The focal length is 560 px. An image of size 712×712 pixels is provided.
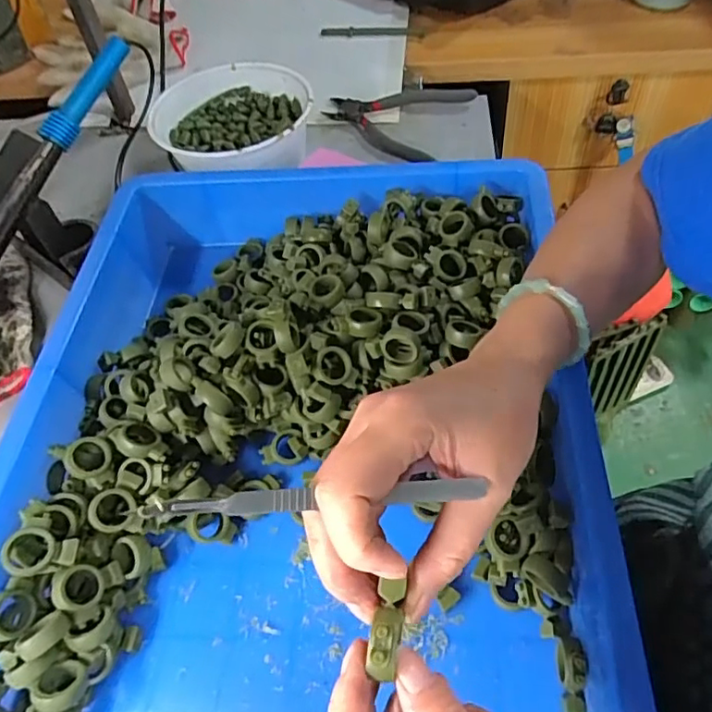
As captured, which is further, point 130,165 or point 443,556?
point 130,165

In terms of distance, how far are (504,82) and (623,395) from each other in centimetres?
71.6

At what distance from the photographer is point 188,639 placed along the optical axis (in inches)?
14.13

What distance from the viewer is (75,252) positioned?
537 millimetres

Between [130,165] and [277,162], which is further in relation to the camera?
[130,165]

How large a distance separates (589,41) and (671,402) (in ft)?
2.757

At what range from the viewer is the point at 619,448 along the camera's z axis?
116.5 centimetres

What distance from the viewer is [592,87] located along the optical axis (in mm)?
743

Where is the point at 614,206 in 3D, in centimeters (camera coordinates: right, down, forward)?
(17.1, -9.9, 35.5)

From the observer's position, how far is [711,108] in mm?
764

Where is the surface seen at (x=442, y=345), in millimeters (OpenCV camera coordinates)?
(63, -8, 399)

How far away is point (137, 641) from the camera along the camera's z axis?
35.9 cm

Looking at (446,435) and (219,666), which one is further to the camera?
(219,666)

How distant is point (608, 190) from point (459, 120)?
35.4cm

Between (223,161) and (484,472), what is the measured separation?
17.13 inches

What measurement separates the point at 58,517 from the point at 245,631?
5.30 inches

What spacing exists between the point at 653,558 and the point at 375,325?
0.291 m

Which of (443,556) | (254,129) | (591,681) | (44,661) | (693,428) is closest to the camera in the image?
(443,556)

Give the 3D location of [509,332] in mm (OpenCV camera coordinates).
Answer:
(82, -13, 292)

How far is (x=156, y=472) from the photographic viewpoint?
0.380 meters

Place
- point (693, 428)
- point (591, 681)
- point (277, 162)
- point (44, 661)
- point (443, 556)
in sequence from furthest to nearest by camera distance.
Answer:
point (693, 428)
point (277, 162)
point (44, 661)
point (591, 681)
point (443, 556)

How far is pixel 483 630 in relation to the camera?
33.7 cm

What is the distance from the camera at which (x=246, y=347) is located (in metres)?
0.401
